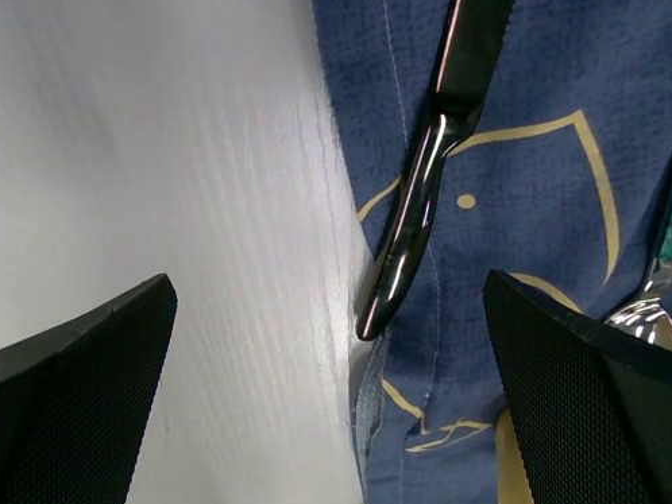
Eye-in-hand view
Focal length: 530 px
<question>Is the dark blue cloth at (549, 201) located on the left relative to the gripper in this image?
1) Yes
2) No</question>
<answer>2) No</answer>
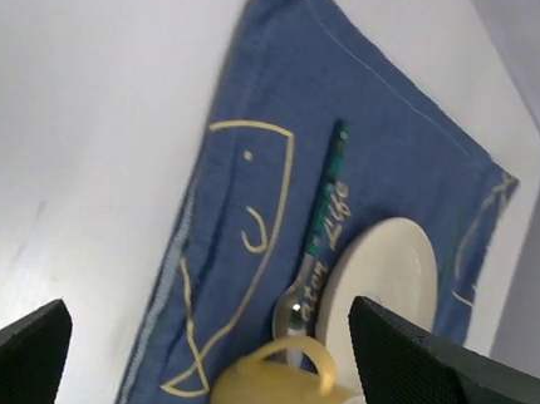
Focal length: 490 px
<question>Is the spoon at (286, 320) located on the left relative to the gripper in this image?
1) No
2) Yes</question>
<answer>1) No</answer>
